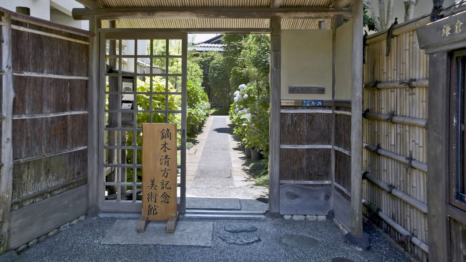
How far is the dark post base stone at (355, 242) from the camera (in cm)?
400.4
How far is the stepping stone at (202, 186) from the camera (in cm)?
700.8
